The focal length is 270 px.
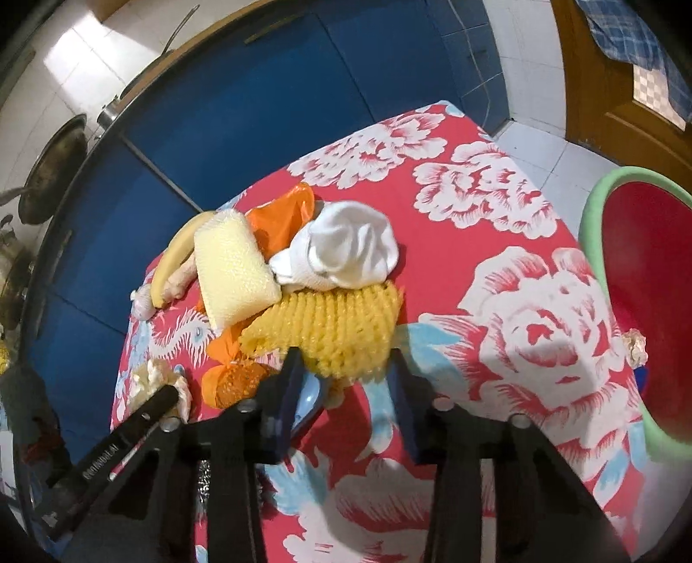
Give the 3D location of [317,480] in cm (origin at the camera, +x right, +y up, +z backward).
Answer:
(-1.4, -10.5, -11.5)

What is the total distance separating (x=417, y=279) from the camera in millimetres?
151

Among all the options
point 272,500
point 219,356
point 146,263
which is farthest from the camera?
point 146,263

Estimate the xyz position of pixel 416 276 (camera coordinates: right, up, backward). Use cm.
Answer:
(4.2, 0.6, -15.2)

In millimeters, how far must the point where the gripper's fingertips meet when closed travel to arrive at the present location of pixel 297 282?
58

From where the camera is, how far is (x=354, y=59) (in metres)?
0.46

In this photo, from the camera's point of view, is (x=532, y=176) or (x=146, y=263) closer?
(x=146, y=263)

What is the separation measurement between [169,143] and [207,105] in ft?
0.34

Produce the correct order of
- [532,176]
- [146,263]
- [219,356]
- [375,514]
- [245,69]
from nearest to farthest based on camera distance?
[375,514]
[219,356]
[245,69]
[146,263]
[532,176]

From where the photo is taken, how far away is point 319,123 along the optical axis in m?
0.52

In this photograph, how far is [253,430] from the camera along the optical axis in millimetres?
72

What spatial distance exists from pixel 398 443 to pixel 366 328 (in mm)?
60

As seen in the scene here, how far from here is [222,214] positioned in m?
0.18

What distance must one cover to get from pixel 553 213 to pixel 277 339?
18.4 centimetres

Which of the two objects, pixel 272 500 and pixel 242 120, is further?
pixel 242 120

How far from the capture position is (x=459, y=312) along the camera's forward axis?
130 millimetres

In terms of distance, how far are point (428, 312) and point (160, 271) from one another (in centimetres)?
31.2

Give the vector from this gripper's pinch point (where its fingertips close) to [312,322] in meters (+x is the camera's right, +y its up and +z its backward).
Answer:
(-0.018, 0.018, -0.010)

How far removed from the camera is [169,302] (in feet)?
0.89

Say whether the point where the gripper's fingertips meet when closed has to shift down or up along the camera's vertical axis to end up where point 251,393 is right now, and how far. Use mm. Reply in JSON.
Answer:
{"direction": "down", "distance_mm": 25}

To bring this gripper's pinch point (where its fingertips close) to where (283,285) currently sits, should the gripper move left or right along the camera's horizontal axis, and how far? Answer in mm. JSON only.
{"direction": "left", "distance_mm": 40}

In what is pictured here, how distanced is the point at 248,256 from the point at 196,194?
0.42 metres

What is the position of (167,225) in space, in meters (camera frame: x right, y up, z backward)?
(-0.374, 0.129, -0.463)

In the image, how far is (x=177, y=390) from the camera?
16.9cm

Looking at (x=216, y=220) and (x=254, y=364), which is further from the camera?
(x=216, y=220)

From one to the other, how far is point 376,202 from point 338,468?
182 mm

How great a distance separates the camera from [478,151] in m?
0.18
